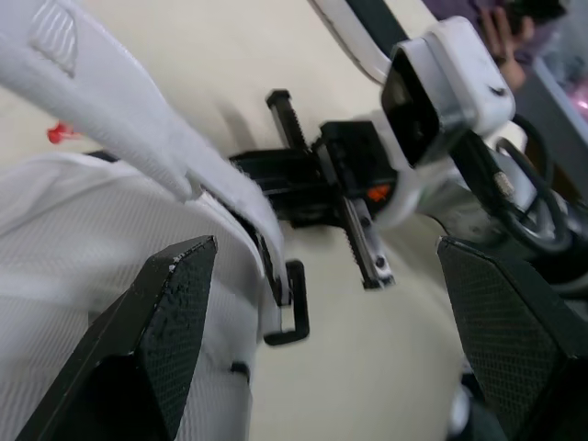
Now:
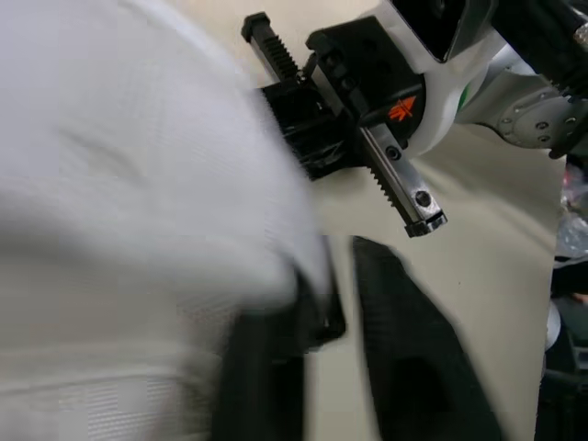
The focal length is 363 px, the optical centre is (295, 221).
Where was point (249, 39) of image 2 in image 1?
[270, 106]
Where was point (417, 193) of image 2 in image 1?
[377, 257]
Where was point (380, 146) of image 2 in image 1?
[357, 215]
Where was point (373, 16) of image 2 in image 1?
[370, 122]
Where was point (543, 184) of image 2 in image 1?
hidden
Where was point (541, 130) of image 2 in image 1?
[473, 232]
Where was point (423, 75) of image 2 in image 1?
[397, 172]
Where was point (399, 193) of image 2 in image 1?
[363, 253]
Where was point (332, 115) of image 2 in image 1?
[326, 183]
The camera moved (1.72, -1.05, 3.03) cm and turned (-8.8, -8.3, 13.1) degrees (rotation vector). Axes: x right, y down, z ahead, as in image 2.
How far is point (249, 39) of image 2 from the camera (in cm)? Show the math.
Match in image 1: (270, 106)
Lens distortion: small
Without the rotation = (270, 106) rotated by (8.8, 8.3, -13.1) degrees = (289, 45)
Parallax in x = 289 - 249 = 40 px
Pixels from centre = 289 - 295 = -6 px
Depth = (focal length * move right - pixels from centre * move ahead) / parallax = (363 * 1.72 - (-6) * 3.03) / 40 = (624.36 - (-18.18)) / 40 = 642.54 / 40 = 16.1 cm
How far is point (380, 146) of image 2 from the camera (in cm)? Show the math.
Match in image 1: (357, 215)
Lens distortion: small
Without the rotation = (357, 215) rotated by (8.8, 8.3, -13.1) degrees = (404, 137)
Parallax in x = 404 - 380 = 24 px
Pixels from centre = 404 - 295 = 109 px
Depth = (focal length * move right - pixels from centre * move ahead) / parallax = (363 * 1.72 - 109 * 3.03) / 24 = (624.36 - 330.27) / 24 = 294.09 / 24 = 12.3 cm
